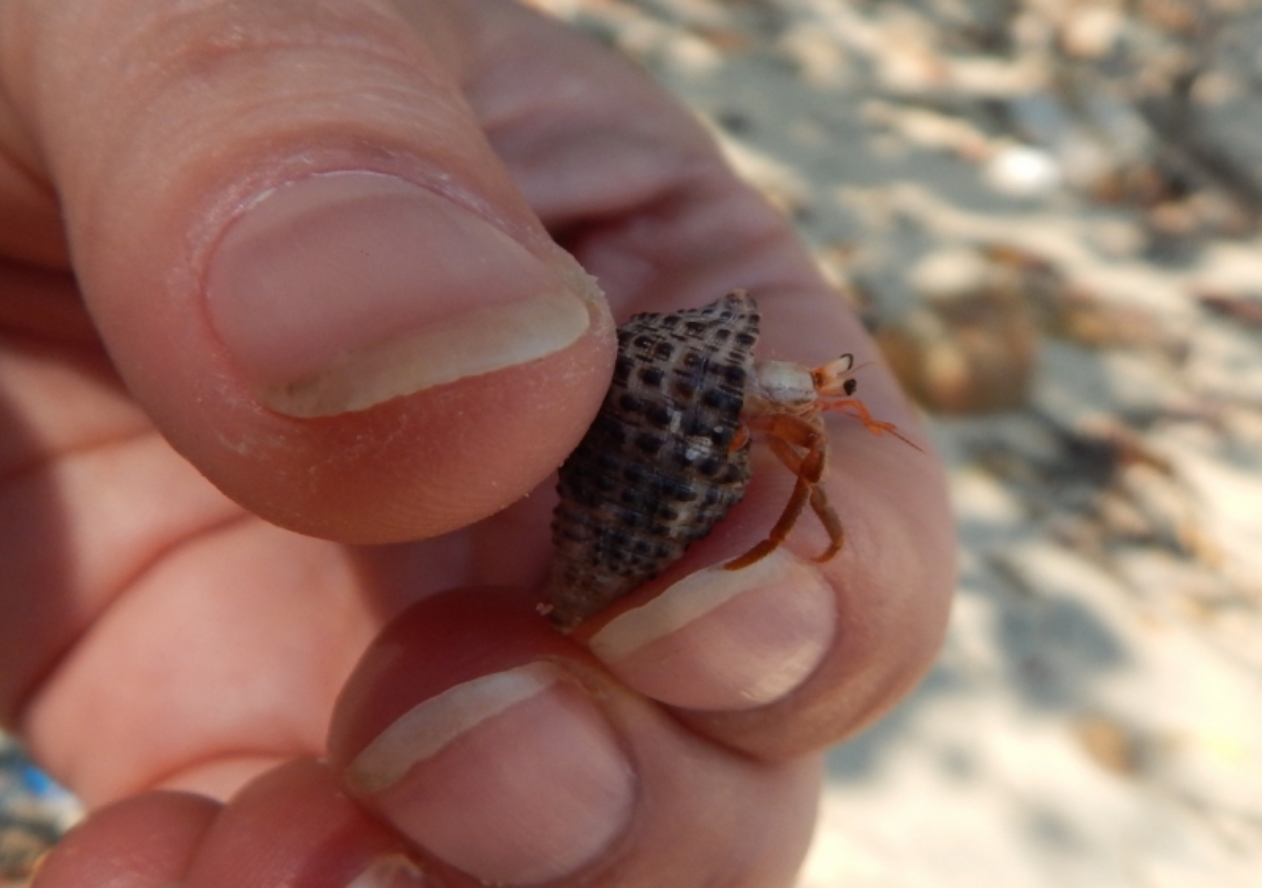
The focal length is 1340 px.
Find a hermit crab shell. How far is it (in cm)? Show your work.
Location: (653, 455)
Endpoints: (568, 628), (739, 291)
Size in the image = sqrt((739 - 568)**2 + (628 - 291)**2) = 378 px
True size ~ 1.6 cm
Depth = focal length * true size / size in the image = 1340 * 1.6 / 378 = 5.7 cm
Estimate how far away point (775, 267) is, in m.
0.08
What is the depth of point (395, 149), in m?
0.05
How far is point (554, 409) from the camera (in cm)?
5.0
